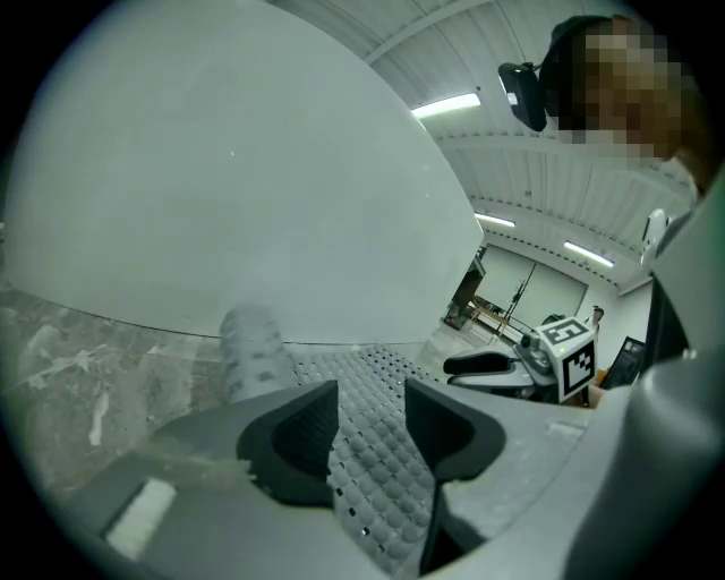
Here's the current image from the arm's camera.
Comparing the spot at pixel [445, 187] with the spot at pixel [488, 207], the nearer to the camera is the spot at pixel [445, 187].
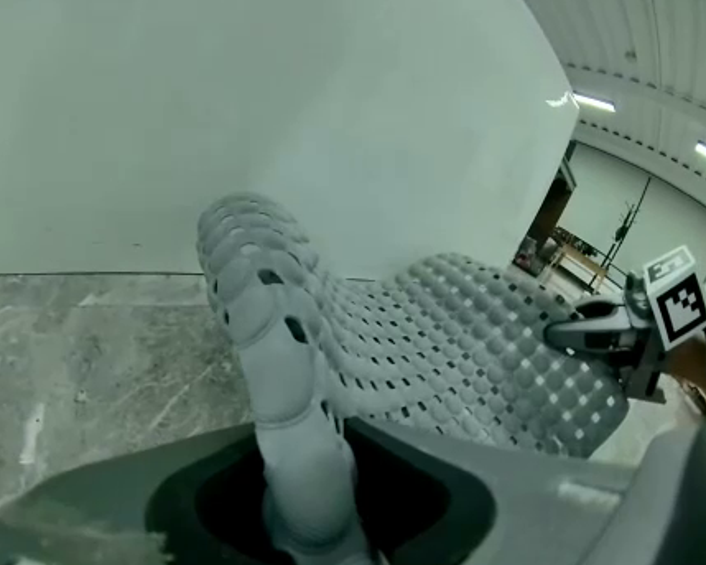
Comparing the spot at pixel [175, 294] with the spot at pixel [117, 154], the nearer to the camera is the spot at pixel [117, 154].
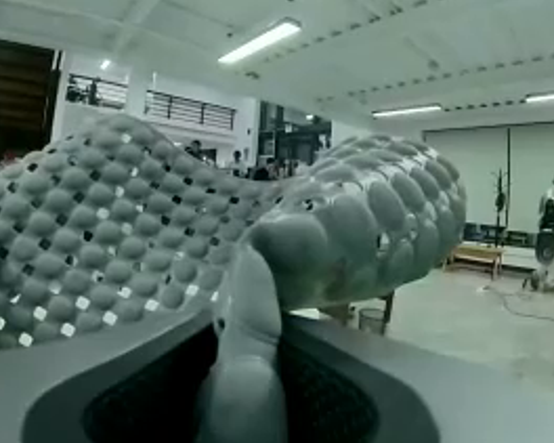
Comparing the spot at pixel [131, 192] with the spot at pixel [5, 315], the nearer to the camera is the spot at pixel [5, 315].
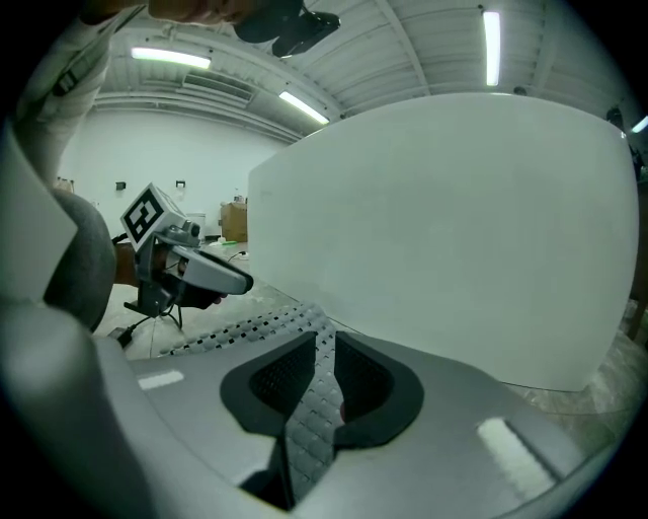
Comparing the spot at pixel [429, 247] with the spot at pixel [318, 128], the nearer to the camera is the spot at pixel [429, 247].
